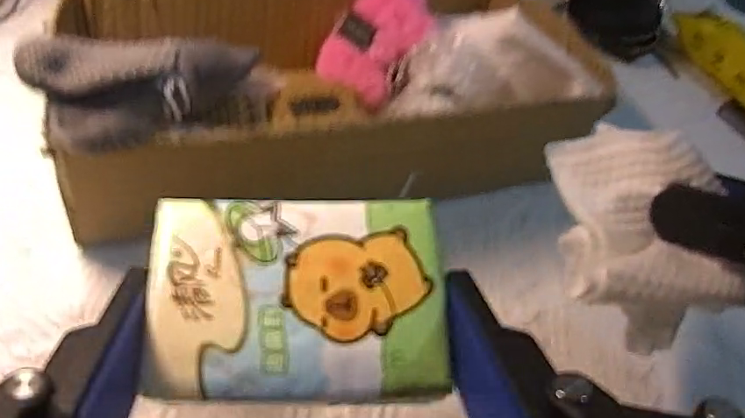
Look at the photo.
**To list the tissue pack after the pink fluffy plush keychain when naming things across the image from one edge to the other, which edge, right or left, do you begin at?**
Right.

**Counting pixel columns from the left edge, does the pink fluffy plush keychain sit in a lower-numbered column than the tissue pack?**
No.

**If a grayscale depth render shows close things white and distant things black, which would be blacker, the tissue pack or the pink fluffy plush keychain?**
The pink fluffy plush keychain.

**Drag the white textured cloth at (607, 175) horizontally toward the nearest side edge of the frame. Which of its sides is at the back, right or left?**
Left.

